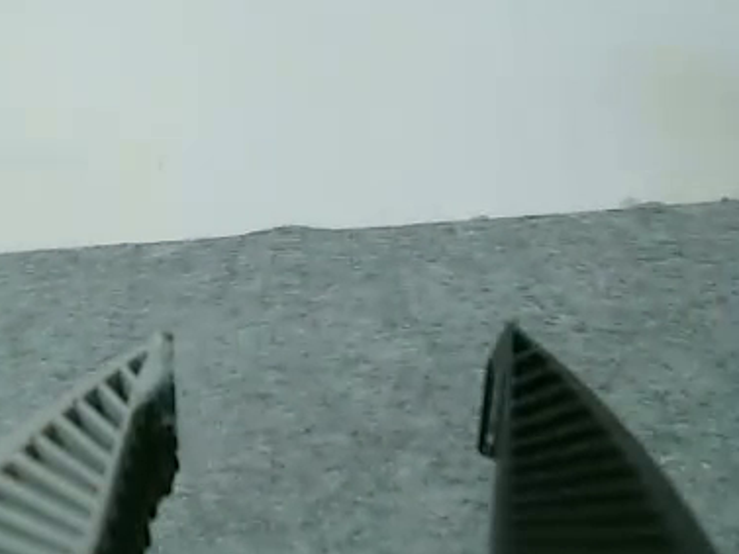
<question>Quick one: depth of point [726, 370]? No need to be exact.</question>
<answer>Around 35 centimeters.</answer>
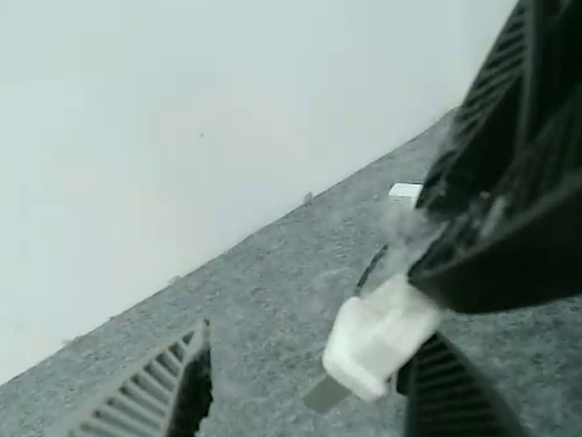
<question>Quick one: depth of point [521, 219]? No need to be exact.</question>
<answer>Around 8 centimeters.</answer>
